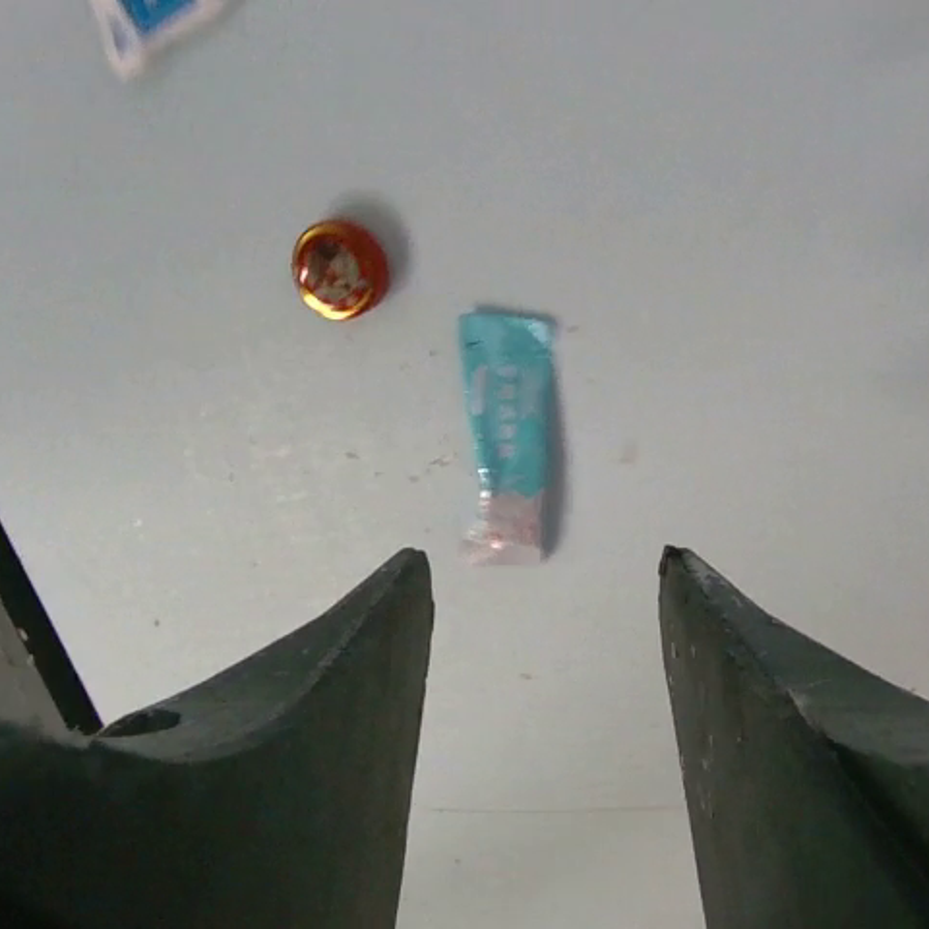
[request] how far the teal packet at pixel x=502, y=339 from gripper fingers
A rough figure will do. Say it as you would aloud.
[reply] Nine centimetres.
